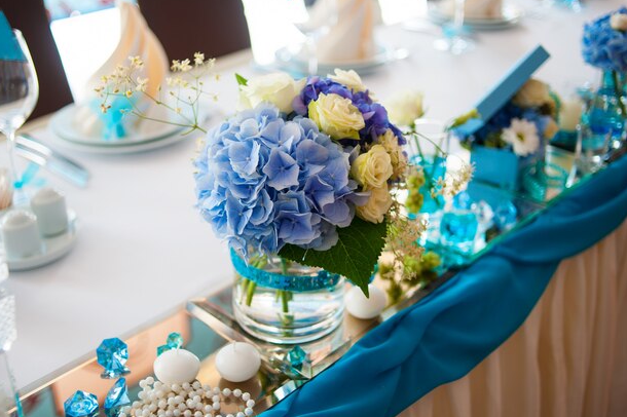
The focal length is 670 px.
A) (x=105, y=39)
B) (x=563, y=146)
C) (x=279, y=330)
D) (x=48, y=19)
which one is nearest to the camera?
(x=279, y=330)

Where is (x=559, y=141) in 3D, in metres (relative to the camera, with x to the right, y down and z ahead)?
(0.49, -0.13, 1.34)

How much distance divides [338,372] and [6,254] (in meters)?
0.51

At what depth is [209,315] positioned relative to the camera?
0.90 m

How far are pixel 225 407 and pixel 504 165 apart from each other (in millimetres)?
661

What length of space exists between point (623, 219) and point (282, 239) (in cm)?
78

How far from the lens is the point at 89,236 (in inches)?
41.5

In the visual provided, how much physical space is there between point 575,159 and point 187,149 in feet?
2.44

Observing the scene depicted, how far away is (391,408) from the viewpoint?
83cm

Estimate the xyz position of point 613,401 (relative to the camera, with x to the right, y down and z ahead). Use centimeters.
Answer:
(66, 42, 147)

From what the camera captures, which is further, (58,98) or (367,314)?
(58,98)

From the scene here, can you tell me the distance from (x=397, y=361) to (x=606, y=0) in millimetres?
2114

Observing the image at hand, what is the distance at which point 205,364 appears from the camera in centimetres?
81

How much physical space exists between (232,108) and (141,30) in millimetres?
291

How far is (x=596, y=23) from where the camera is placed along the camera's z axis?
4.09ft

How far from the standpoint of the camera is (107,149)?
127 cm

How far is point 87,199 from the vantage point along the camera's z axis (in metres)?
1.15

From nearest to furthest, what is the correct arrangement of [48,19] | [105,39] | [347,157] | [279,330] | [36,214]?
1. [347,157]
2. [279,330]
3. [36,214]
4. [48,19]
5. [105,39]

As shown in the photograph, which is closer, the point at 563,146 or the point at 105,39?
the point at 563,146

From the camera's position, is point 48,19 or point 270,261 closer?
point 270,261

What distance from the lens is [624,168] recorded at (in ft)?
4.04

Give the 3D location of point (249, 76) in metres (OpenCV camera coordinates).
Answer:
(-0.16, -0.33, 1.68)

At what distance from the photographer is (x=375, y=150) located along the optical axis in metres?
0.69
